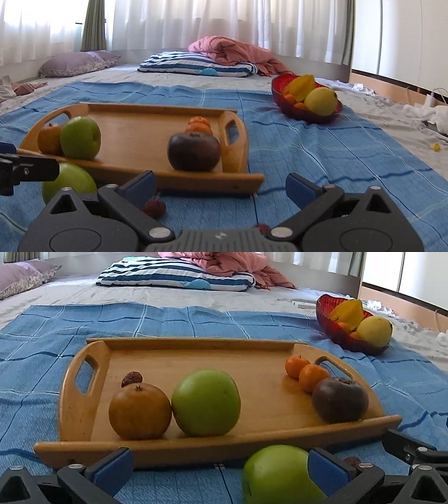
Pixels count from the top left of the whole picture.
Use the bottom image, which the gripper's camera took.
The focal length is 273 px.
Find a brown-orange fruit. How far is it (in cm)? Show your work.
Position in the image: (139, 410)
Edges: (116, 394), (164, 432)
Size in the image = √((164 − 116)² + (432 − 394)²) = 61 px
True size ≈ 5.0 cm
Depth = focal length × true size ÷ size in the image = 273 × 5.0 ÷ 61 = 22.4 cm
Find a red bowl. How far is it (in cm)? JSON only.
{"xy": [333, 328], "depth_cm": 58.3}
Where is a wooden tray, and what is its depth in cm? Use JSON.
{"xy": [260, 357], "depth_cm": 43.2}
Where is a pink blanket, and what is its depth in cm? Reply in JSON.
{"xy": [223, 255], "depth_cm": 111.2}
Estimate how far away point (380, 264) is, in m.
1.409
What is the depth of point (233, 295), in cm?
104.5
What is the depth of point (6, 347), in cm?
36.9
